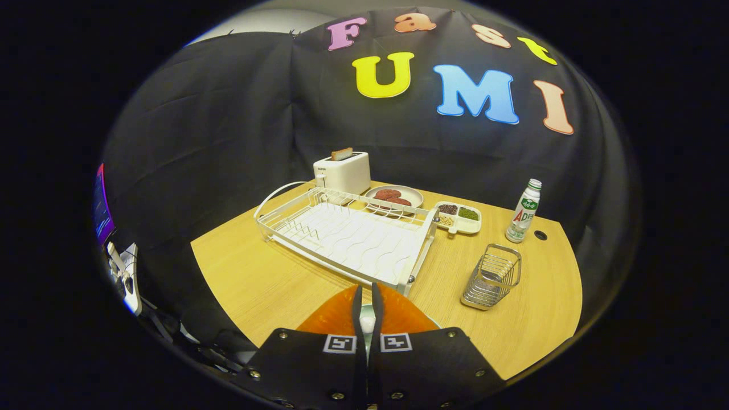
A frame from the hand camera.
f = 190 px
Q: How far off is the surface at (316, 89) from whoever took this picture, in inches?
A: about 29.0 in
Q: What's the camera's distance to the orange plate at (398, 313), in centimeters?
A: about 9.3 cm
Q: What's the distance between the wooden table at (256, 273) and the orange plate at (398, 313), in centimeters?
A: about 36.7 cm
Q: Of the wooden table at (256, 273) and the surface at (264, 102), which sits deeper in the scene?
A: the surface at (264, 102)
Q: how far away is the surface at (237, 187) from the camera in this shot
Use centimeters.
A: about 74.6 cm
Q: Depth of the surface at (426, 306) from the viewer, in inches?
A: about 10.6 in
